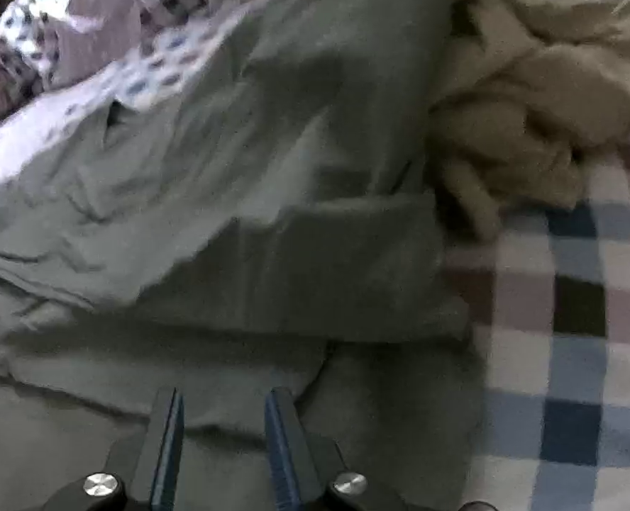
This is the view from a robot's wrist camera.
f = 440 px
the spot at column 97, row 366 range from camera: 17.9 cm
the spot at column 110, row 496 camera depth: 6.6 cm
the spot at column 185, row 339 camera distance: 17.1 cm
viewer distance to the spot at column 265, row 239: 15.2 cm
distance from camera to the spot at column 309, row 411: 14.3 cm
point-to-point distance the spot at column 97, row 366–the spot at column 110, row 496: 12.9 cm
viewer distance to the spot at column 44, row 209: 31.6 cm
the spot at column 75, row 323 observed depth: 19.6 cm
